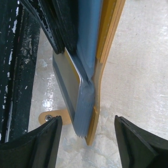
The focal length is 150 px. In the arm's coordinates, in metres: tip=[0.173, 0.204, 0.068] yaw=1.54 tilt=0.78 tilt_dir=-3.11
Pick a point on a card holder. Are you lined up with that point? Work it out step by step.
Card holder: at (106, 49)
Spot straight below the gripper: (87, 123)
Offset right in the image ≈ 0.014 m
Offset up in the image ≈ 0.050 m
Image right, in the arm's axes = (cos(yaw), sin(yaw)) = (cos(1.54), sin(1.54)) = (0.031, 1.000)
Image up, in the arm's axes = (-sin(yaw), cos(yaw)) = (-1.000, 0.031)
Move = offset right × image right + offset up × image up = 0.014 × (0.031, 1.000) + 0.050 × (-1.000, 0.031) = (-0.050, 0.016) m
Goal = tip + move = (0.173, 0.204) + (-0.050, 0.016) = (0.123, 0.220) m
Length of the move = √((-0.050)² + 0.016²) = 0.052 m
Lined up (within 0.02 m)? 0.052 ≥ 0.02, so no
